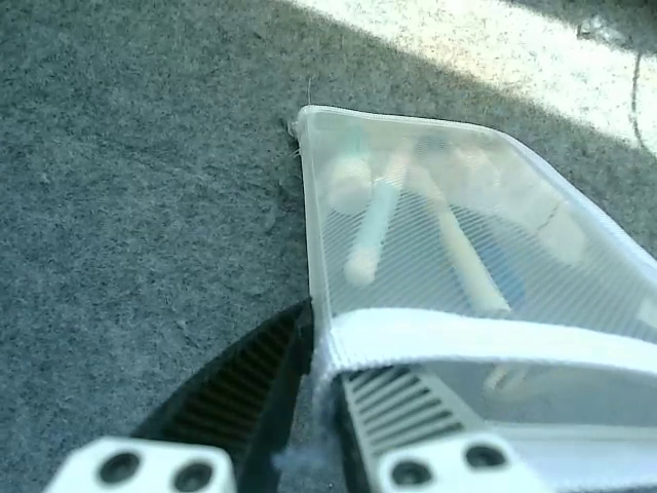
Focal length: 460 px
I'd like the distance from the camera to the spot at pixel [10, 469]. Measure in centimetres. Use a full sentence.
The estimated depth of the spot at pixel [10, 469] from the camera is 26.3 centimetres.
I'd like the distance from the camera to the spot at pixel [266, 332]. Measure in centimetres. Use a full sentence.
The estimated depth of the spot at pixel [266, 332] from the camera is 12.2 centimetres.
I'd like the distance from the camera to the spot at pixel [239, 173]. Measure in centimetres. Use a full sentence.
The estimated depth of the spot at pixel [239, 173] from the camera is 28.1 centimetres.
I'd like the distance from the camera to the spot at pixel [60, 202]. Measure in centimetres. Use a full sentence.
The estimated depth of the spot at pixel [60, 202] from the camera is 27.4 centimetres.
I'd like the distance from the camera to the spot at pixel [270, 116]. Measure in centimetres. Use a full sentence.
The estimated depth of the spot at pixel [270, 116] from the camera is 28.4 centimetres.
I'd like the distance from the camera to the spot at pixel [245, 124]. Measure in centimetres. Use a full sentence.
The estimated depth of the spot at pixel [245, 124] from the camera is 28.3 centimetres.
